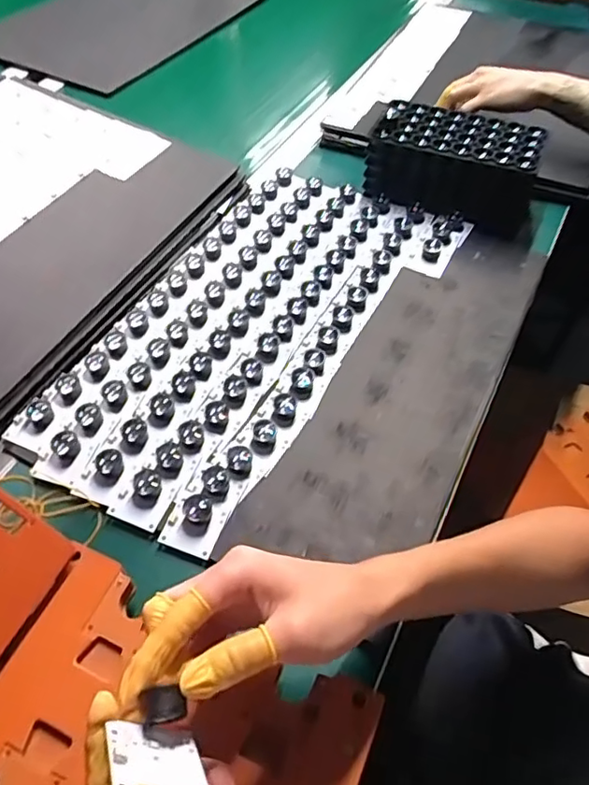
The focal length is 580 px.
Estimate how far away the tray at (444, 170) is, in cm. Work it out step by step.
Opposite edges: (368, 149), (533, 186)
Actual size ≈ 20.8 cm
Size in pixels = √((533 - 368)² + (186 - 149)²) = 169 px
Depth = focal length × actual size / size in pixels = 580 × 20.8 / 169 = 71.4 cm
